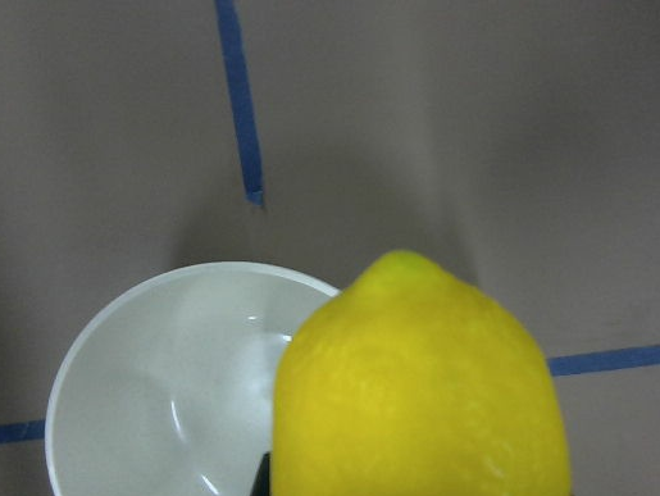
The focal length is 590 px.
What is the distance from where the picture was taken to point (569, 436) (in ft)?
0.932

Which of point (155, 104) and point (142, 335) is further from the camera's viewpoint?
point (155, 104)

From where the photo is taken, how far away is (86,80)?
0.280 meters

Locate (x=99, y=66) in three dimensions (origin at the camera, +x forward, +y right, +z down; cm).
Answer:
(27.9, -10.5, -8.3)

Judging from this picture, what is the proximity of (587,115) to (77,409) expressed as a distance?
0.823 feet

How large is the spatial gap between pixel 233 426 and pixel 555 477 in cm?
21.4

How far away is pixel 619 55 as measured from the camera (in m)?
0.258

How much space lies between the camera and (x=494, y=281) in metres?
0.277

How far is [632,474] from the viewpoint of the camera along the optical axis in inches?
11.21

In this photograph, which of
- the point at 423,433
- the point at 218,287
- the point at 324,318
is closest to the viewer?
the point at 423,433

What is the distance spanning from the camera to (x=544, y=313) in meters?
0.277

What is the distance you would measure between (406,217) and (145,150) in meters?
0.126

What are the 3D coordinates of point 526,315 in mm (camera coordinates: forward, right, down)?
(278, 94, 32)

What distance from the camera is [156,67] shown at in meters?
0.276

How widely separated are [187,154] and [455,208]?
12.7cm

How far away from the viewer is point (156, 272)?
0.955 ft

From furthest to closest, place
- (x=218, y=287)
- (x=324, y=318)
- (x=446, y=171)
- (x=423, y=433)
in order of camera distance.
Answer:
(x=446, y=171) → (x=218, y=287) → (x=324, y=318) → (x=423, y=433)

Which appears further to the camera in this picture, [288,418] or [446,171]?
[446,171]

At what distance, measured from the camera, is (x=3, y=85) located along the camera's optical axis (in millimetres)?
284

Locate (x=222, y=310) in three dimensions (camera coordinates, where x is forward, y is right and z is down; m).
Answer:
(0.275, -0.049, 0.029)

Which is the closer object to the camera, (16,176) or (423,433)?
(423,433)

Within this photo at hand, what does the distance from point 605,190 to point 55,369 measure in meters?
0.281

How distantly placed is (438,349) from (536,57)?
19.8cm
